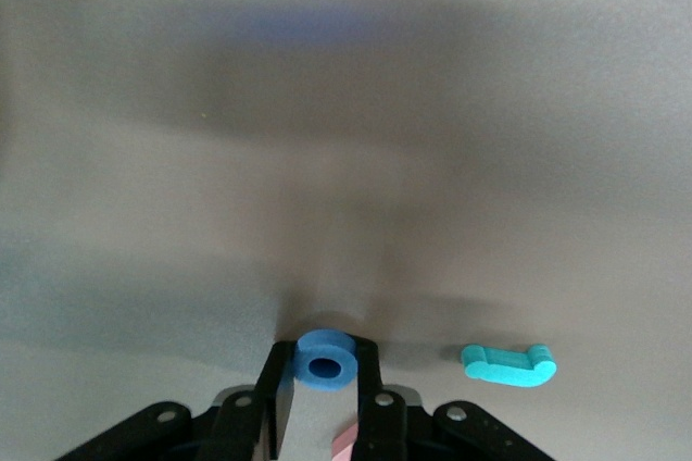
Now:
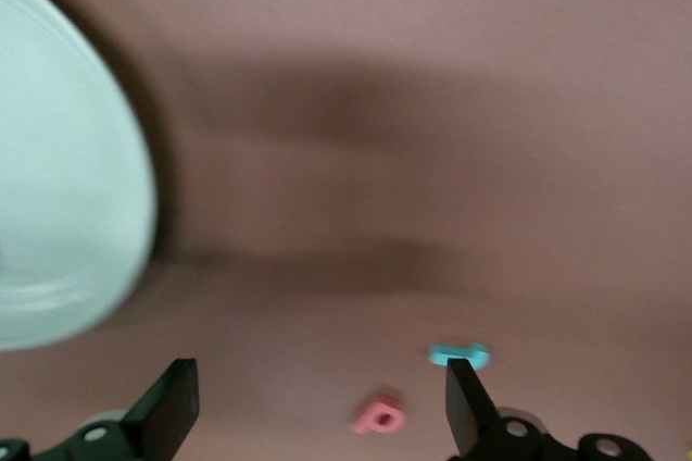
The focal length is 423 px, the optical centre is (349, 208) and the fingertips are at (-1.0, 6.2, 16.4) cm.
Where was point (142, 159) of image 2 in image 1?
out of view
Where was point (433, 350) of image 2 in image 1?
[471, 356]
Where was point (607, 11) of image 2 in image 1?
out of view
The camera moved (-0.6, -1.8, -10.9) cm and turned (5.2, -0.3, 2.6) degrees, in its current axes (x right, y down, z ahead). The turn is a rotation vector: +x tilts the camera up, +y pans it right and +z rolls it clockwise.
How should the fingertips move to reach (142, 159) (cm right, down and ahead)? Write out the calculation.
Match in image 1: out of view, so can't triangulate
Estimated depth ≈ 18.3 cm
Right of the camera = (x − centre x) × depth ÷ focal length = (142 − 349) × 18.3 ÷ 423 = -9.0 cm
Down from the camera = (y − centre y) × depth ÷ focal length = (159 − 208) × 18.3 ÷ 423 = -2.1 cm
From the fingertips = (right, down, depth) − fingertips = (-9.0, -2.1, 18.3) − (-1.0, 6.2, 16.4) = (-8.0, -8.3, 1.9) cm
Between the fingers? no
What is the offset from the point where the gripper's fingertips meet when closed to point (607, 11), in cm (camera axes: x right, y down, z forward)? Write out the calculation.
Match in image 1: out of view, so can't triangulate
Estimated depth ≈ 18.3 cm
Right of the camera ≈ 11.3 cm
Down from the camera ≈ -8.6 cm
From the fingertips = (right, down, depth) − fingertips = (11.3, -8.6, 18.3) − (-1.0, 6.2, 16.4) = (12.3, -14.8, 1.9) cm
Between the fingers? no
